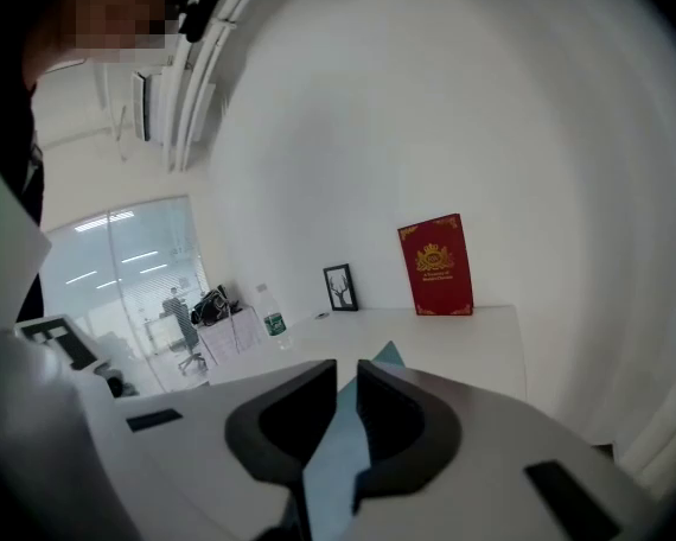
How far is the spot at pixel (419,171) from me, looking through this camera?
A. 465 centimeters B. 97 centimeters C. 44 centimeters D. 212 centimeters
C
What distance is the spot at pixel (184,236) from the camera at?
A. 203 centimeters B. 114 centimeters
A
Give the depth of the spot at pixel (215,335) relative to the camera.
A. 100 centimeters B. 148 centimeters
B
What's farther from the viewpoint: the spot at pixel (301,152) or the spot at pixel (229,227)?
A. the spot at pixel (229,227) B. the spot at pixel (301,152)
A
